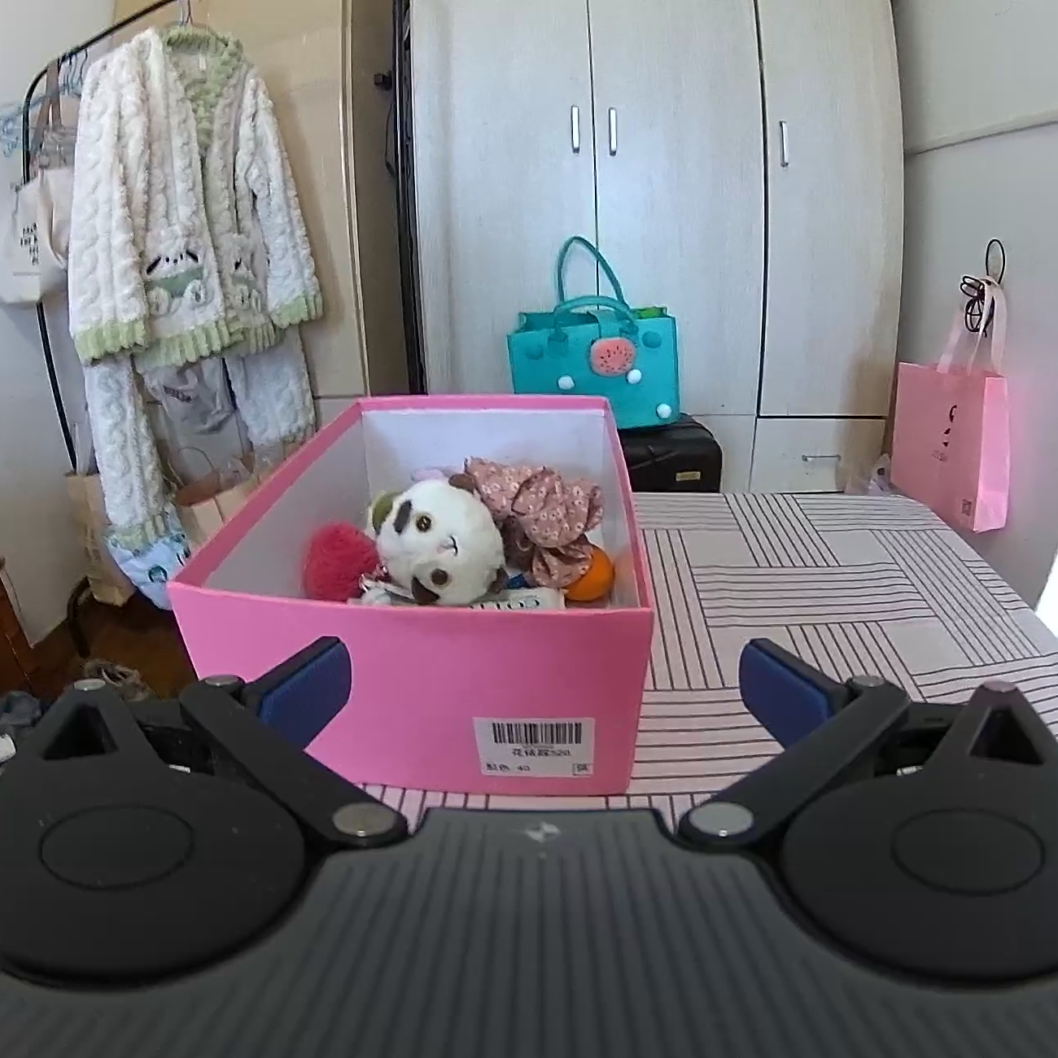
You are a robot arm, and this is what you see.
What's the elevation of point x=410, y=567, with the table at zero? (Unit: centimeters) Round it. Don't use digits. Six centimetres
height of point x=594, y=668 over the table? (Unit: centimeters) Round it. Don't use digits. Nine centimetres
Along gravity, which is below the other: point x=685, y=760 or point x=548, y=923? Point x=685, y=760
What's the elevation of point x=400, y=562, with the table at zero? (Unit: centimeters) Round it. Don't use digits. Six centimetres
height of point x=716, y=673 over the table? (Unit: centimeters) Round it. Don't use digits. Zero centimetres
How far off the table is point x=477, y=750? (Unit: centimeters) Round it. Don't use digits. Four centimetres
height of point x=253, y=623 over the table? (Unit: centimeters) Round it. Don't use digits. Ten centimetres
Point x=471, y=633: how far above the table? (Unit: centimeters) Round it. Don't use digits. Ten centimetres
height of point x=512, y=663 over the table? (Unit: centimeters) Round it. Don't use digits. Nine centimetres
